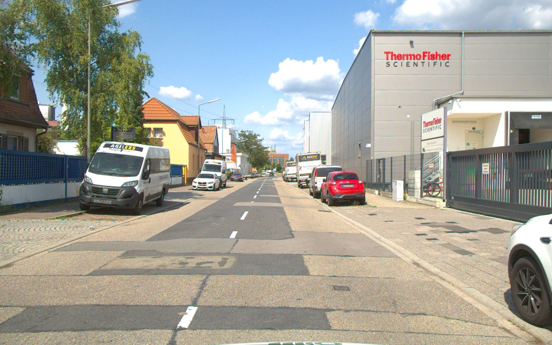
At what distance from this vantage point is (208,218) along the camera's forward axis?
14.9 m

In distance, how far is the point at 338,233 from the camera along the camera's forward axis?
38.4ft

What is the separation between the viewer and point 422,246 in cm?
954

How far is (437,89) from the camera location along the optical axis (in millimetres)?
31772

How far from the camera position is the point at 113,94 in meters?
22.3

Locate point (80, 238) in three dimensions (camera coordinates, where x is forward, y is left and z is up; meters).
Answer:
(10.59, 4.56, -1.50)

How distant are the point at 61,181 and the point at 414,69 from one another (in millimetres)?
23313

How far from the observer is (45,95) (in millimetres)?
21812

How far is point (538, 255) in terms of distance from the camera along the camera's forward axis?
4.79 metres

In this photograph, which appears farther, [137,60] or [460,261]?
[137,60]

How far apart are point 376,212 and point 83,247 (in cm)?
1065

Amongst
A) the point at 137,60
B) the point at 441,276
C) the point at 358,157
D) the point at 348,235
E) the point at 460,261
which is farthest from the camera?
the point at 358,157

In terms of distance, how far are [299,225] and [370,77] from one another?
842 inches

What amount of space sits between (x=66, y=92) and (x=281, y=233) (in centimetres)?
1794

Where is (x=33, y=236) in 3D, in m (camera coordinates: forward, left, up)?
(10.59, 5.63, -1.44)

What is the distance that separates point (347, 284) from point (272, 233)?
520 cm

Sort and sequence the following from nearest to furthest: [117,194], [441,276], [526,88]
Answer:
[441,276]
[117,194]
[526,88]

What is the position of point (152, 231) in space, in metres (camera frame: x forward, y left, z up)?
(11.54, 3.19, -1.47)

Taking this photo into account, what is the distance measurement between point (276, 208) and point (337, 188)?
150 inches

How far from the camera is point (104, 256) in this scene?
8212 mm

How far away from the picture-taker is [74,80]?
22326mm

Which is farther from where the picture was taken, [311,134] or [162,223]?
[311,134]

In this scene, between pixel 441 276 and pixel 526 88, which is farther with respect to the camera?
pixel 526 88
